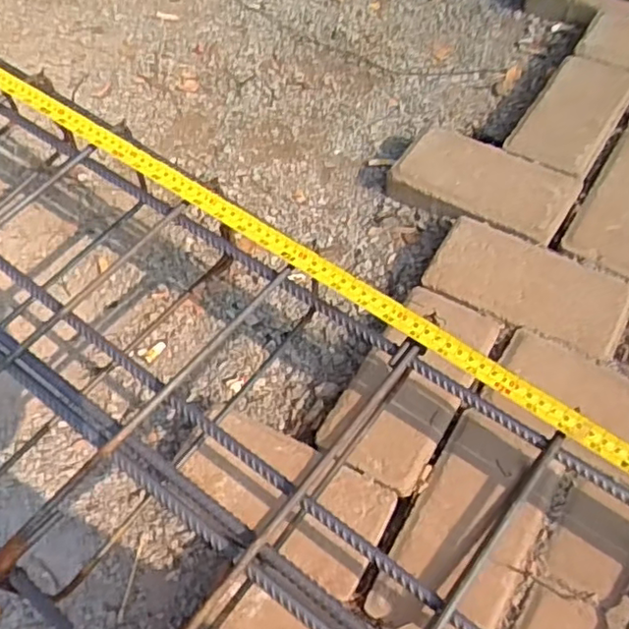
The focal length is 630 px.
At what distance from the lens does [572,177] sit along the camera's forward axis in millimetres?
763

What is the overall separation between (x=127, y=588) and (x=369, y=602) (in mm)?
233

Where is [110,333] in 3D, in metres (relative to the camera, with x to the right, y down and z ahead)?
(-0.239, 0.022, 0.742)

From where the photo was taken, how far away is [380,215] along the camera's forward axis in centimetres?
80.3

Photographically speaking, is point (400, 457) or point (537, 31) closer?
point (400, 457)

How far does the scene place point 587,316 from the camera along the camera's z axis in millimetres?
670

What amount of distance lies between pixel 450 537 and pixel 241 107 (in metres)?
0.662

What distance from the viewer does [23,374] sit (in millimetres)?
509

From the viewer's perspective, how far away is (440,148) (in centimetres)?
80.3

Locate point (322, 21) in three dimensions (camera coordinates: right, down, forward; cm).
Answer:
(1.3, -47.4, 102.3)

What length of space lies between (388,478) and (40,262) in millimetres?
516

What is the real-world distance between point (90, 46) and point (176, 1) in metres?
0.169

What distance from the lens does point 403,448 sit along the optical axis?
0.599 metres

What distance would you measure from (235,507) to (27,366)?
22.2cm

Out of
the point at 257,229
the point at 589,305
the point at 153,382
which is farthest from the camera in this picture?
the point at 589,305

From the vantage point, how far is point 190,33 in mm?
1035

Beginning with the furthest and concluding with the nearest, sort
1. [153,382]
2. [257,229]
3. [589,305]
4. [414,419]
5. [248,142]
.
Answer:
[248,142]
[589,305]
[414,419]
[257,229]
[153,382]

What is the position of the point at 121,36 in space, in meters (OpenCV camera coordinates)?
(-0.319, -0.459, 1.047)

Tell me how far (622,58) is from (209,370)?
69.9cm

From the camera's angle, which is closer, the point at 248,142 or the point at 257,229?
the point at 257,229

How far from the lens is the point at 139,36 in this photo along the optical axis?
1043 millimetres

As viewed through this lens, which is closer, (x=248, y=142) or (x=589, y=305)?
(x=589, y=305)

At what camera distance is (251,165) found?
2.848 feet
